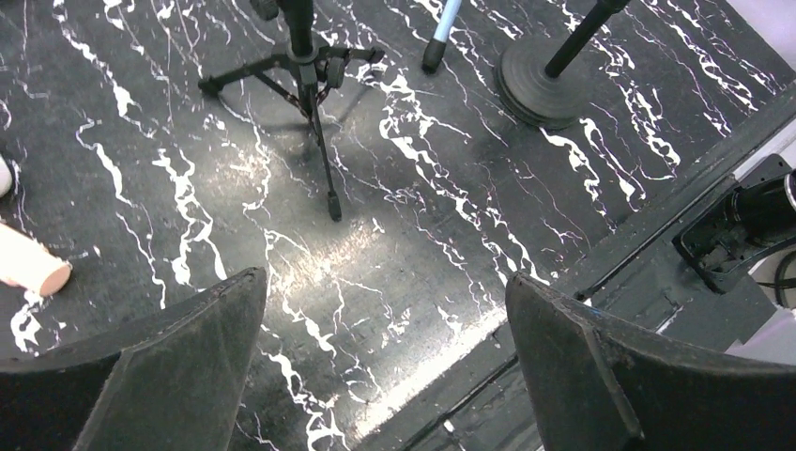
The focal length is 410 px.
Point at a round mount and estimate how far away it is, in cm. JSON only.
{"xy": [543, 99], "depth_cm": 41.2}
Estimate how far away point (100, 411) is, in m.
0.065
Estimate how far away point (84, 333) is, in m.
0.289
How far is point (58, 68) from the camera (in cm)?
34.3
